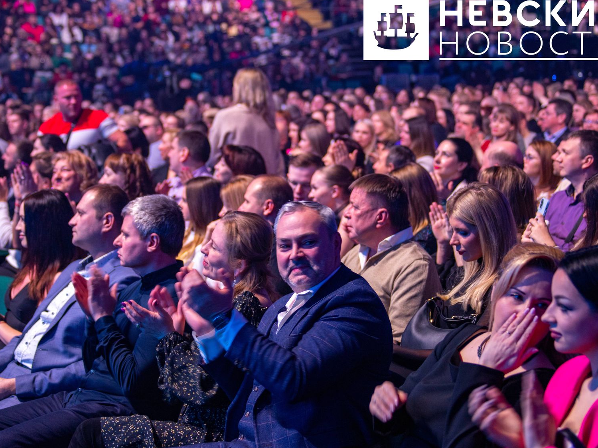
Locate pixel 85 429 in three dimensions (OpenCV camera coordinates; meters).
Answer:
(-0.77, 0.74, 2.85)

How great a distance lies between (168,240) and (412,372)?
122cm

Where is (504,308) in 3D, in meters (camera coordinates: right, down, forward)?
(0.56, 0.23, 2.21)

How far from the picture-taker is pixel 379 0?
6.27m

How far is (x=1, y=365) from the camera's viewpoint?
362 cm

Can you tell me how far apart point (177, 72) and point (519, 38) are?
904cm

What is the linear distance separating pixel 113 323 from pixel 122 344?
0.09m

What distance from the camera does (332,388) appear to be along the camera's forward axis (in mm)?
2334

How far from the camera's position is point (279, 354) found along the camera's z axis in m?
2.21

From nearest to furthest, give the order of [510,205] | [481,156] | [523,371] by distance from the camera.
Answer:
[523,371], [510,205], [481,156]

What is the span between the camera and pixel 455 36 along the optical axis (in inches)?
334

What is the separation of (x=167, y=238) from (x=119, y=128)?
16.6 feet

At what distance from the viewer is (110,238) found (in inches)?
148

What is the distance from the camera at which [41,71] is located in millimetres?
16447

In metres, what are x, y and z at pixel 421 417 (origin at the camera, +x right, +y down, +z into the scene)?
(0.35, 0.55, 2.28)

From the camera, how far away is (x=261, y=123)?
6.21 metres

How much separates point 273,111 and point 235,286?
11.9ft

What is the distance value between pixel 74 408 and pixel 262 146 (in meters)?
3.50

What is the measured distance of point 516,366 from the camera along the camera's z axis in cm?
213

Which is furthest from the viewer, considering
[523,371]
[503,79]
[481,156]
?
[503,79]

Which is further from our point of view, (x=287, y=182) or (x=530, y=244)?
(x=287, y=182)

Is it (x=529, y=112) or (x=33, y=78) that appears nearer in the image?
(x=529, y=112)

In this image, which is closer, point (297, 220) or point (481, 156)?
point (297, 220)
